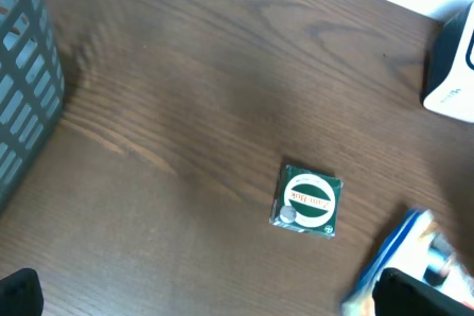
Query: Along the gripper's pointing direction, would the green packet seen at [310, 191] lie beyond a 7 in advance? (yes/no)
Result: yes
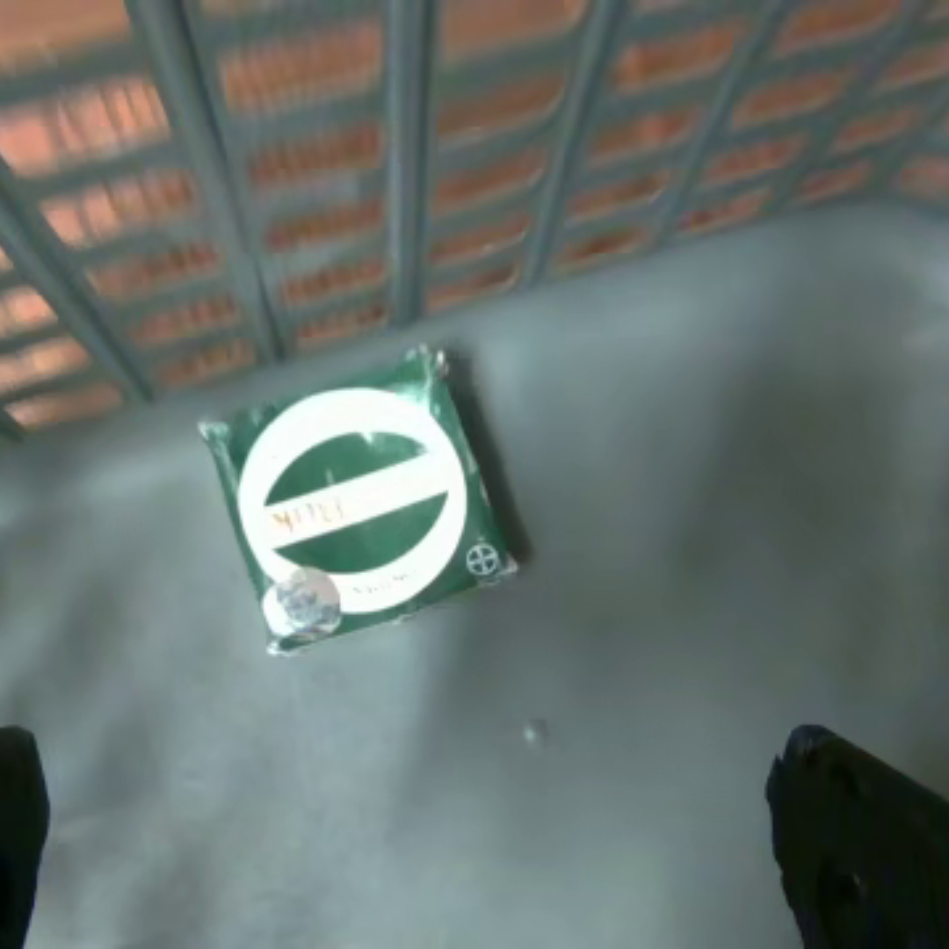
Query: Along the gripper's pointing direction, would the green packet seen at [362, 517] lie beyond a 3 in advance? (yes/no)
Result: yes
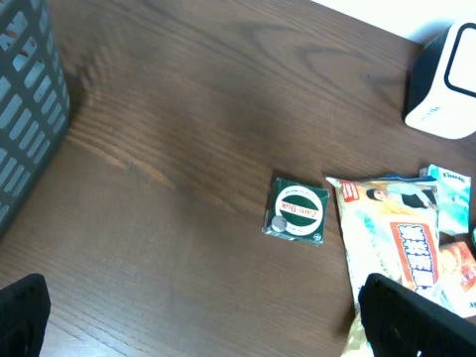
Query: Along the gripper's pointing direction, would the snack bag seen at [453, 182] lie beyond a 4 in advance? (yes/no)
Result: yes
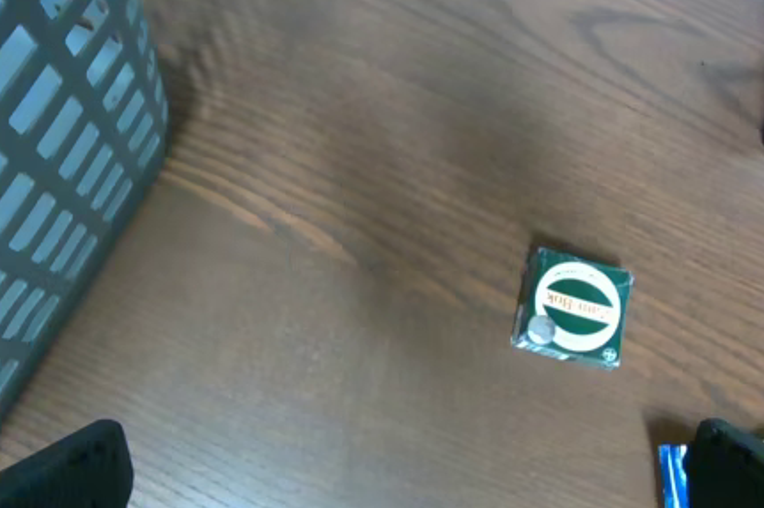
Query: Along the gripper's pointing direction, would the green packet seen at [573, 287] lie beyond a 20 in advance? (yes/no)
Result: no
